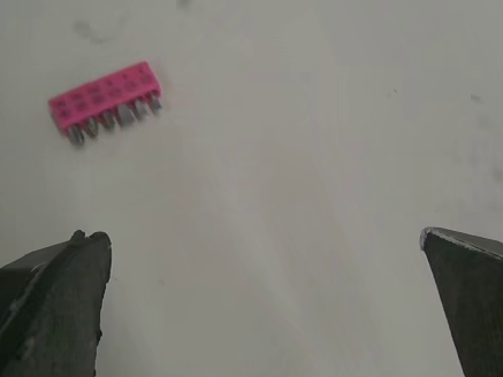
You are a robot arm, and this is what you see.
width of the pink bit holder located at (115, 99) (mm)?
about 22 millimeters
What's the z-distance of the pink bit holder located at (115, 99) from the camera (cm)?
about 20.3 centimeters
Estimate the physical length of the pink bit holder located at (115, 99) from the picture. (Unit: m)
about 0.048 meters
